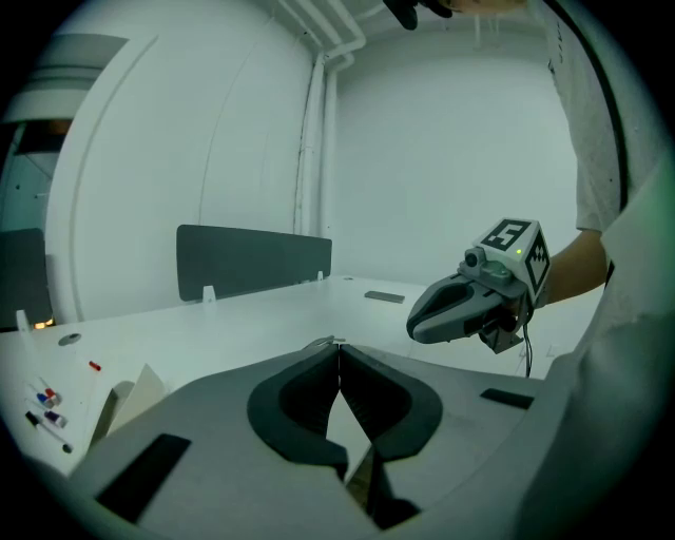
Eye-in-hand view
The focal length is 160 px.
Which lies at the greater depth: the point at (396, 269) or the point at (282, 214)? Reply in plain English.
The point at (396, 269) lies farther out.

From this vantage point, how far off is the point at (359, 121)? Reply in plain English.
The depth is 38.8 inches.

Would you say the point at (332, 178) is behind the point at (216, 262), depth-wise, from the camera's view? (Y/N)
Y

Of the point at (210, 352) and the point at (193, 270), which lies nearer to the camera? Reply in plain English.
The point at (210, 352) is closest.

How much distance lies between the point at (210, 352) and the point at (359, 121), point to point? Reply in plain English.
Around 62.0 inches.

